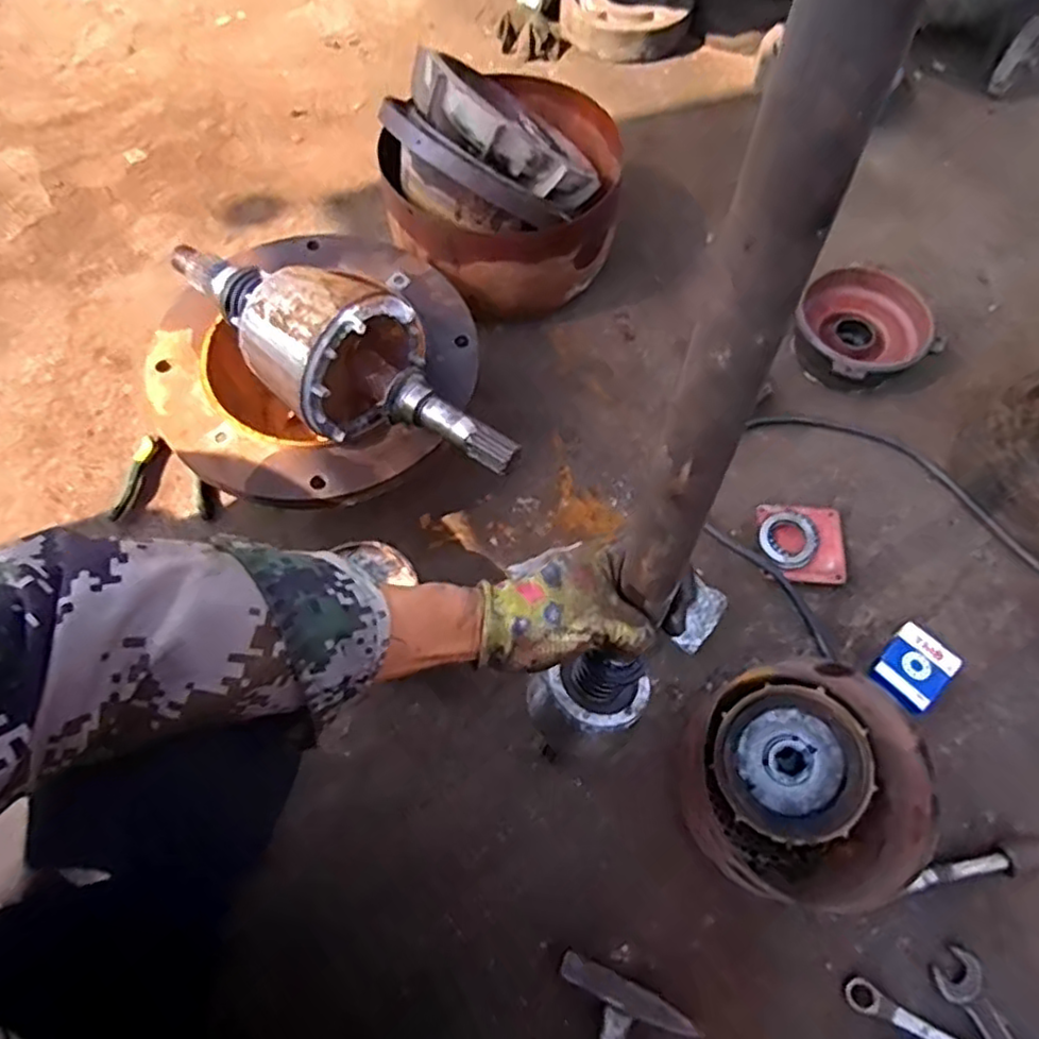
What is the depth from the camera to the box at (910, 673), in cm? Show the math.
Opposite edges: (885, 644), (943, 692)
Physical size parallel to the image plane ≈ 8.2 cm
Size in the image = √((943 - 885)² + (692 - 644)²) = 75 px
Focal length ≈ 690 px
Depth = focal length × physical size / size in the image = 690 × 8.2 / 75 = 75.4 cm
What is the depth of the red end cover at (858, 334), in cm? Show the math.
Opposite edges: (792, 340), (942, 340)
Physical size parallel to the image plane ≈ 20.2 cm
Size in the image = 942 - 792 = 150 px
Depth = focal length × physical size / size in the image = 690 × 20.2 / 150 = 92.9 cm
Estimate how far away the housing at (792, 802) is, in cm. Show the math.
Opposite edges: (678, 785), (933, 785)
Physical size parallel to the image plane ≈ 24.6 cm
Size in the image = 933 - 678 = 255 px
Depth = focal length × physical size / size in the image = 690 × 24.6 / 255 = 66.6 cm
